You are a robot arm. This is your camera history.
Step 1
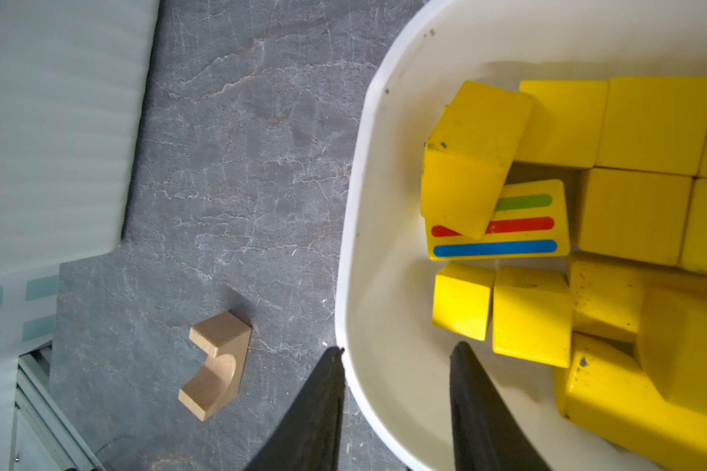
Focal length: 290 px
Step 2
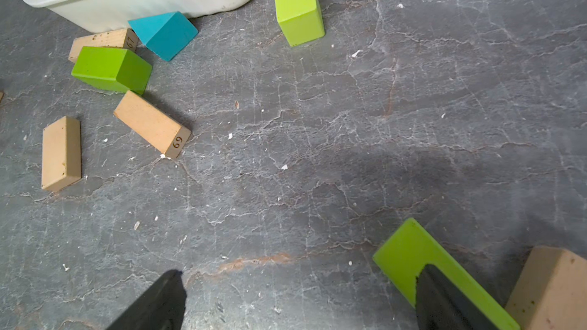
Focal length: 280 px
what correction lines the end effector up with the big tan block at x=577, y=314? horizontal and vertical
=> The move is 0.114 metres to the right and 0.024 metres down.
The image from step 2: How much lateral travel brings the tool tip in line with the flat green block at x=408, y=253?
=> 0.055 metres to the right to line up with the flat green block at x=408, y=253.
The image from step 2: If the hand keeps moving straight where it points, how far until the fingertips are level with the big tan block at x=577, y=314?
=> Estimated 0.009 metres.
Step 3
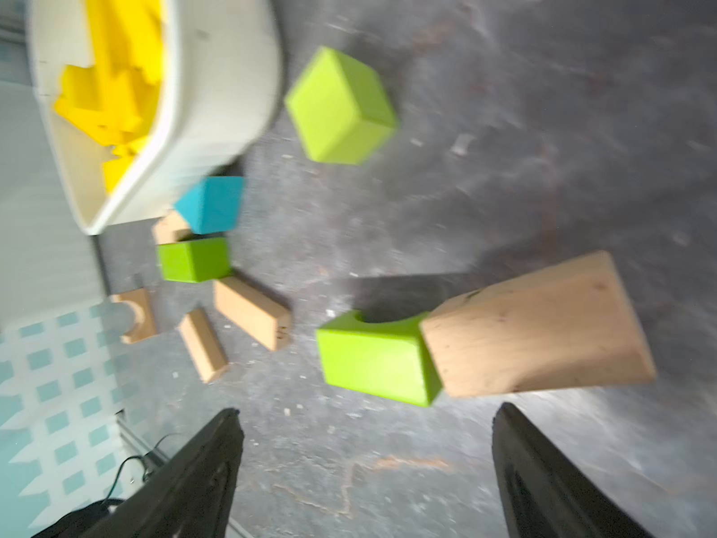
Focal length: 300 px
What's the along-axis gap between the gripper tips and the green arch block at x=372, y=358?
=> Something like 0.039 metres.
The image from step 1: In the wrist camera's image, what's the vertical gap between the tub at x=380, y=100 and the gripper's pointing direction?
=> It's 0.071 metres up.
